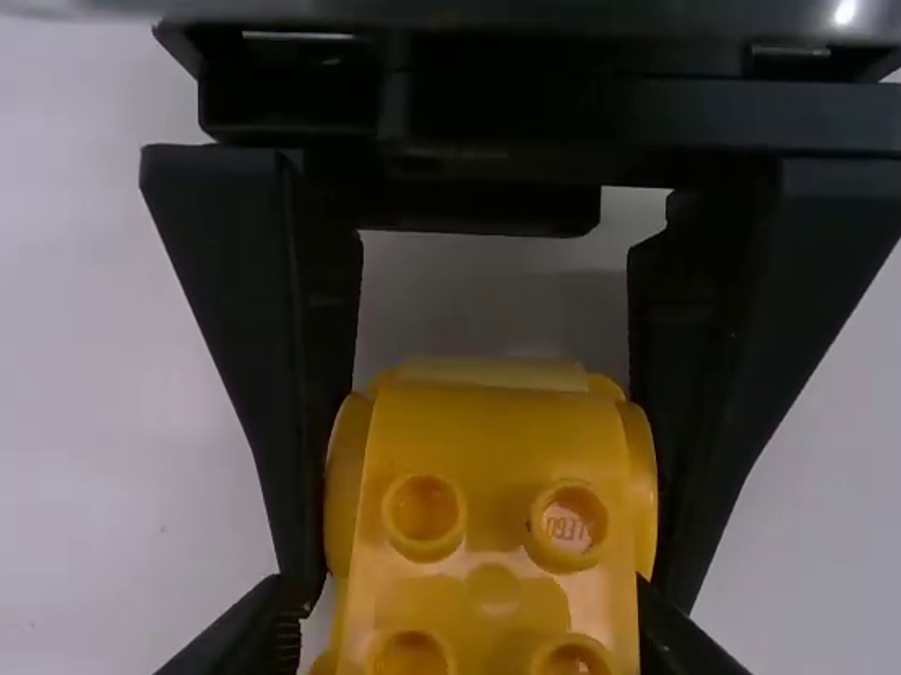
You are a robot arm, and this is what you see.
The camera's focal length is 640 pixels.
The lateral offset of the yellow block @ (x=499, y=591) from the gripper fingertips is 6mm right.
